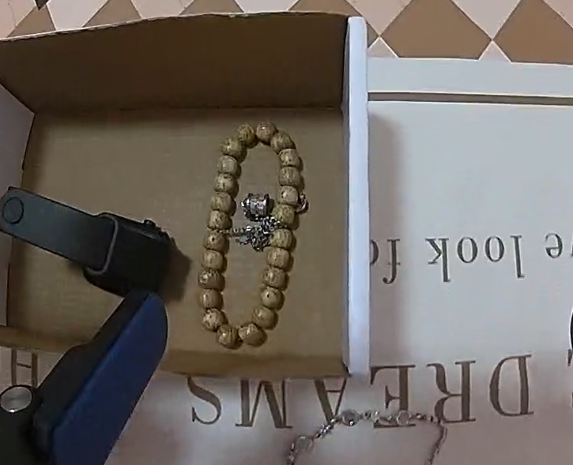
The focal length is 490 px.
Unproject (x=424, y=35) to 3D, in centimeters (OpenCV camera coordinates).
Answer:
(7.0, -10.2, 23.0)

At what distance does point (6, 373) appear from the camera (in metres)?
0.22

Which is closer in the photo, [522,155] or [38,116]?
[522,155]

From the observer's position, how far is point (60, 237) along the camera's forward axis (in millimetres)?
173

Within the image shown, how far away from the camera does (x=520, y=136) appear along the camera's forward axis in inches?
8.45

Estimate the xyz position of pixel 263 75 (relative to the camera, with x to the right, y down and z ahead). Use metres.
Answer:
(-0.011, -0.066, 0.200)

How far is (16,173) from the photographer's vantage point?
23.1 cm

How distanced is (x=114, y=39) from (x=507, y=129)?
18.4 cm

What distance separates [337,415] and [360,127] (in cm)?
12.4

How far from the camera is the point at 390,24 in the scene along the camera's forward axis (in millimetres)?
233

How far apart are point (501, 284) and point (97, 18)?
0.26 metres

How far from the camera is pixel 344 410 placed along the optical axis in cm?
20.0

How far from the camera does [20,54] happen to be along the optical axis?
7.17 inches

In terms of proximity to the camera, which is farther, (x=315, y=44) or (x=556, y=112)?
(x=556, y=112)

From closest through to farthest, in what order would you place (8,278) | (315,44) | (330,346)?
1. (315,44)
2. (330,346)
3. (8,278)

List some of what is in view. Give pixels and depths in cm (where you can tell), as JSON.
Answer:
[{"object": "white printed sheet", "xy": [497, 171], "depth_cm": 21.3}, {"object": "wooden bead bracelet", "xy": [254, 235]}, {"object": "black wristband", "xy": [86, 239], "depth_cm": 17.4}, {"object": "thin silver chain", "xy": [371, 459]}]

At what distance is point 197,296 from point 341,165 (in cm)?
8.8

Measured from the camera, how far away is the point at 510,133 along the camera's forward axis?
0.21 meters
